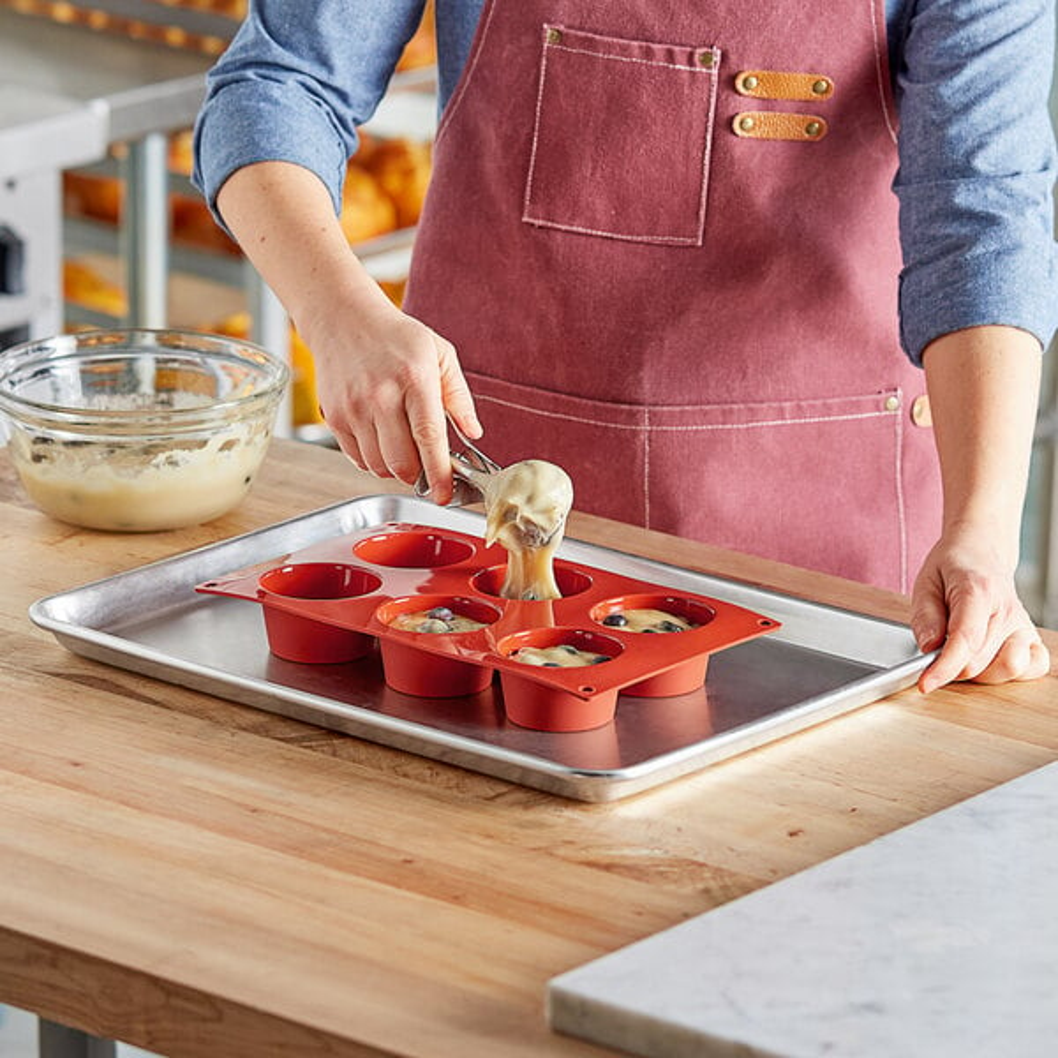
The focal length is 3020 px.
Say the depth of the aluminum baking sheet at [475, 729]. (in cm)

170.1 centimeters

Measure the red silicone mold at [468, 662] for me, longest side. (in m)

0.336 meters

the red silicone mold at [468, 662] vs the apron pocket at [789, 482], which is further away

The apron pocket

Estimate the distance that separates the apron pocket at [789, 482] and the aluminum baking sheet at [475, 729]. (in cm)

55.9 centimeters

